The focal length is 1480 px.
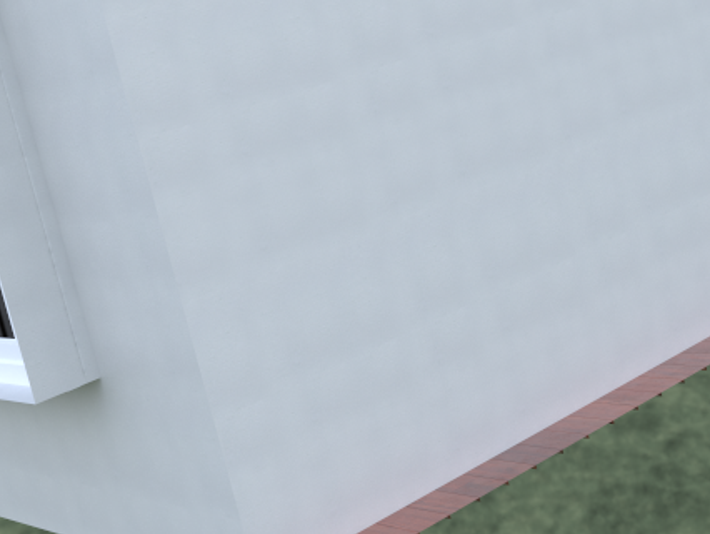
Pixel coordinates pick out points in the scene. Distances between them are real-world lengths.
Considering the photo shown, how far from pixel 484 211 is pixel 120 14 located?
165cm

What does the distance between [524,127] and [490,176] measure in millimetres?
262

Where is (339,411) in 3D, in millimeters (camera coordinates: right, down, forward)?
(-53, 491, 5117)

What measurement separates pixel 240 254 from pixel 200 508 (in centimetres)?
88

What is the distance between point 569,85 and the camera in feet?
19.1

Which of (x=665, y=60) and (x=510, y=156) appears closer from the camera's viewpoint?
(x=510, y=156)

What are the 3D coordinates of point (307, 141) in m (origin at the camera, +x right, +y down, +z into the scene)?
(-0.16, -0.43, 5.04)

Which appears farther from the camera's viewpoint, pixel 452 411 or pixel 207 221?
pixel 452 411

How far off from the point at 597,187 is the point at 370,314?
4.14 ft

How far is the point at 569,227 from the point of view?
5.82m

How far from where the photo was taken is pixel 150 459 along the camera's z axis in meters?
5.23

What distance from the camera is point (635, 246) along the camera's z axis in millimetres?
6051

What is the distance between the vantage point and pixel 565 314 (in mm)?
5798

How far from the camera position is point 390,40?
5268mm

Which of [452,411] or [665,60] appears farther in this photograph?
[665,60]

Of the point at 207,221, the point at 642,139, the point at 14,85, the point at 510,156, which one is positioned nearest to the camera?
the point at 207,221

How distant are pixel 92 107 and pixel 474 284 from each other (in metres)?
1.59

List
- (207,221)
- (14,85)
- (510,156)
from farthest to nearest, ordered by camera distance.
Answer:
1. (510,156)
2. (14,85)
3. (207,221)

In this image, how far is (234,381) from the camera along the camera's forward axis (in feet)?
15.9

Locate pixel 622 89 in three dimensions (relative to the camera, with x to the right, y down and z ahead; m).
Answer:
(1.10, -0.73, 6.02)

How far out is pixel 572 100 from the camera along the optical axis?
19.2 feet

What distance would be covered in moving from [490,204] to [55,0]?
1800 millimetres

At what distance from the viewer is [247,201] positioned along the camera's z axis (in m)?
4.89
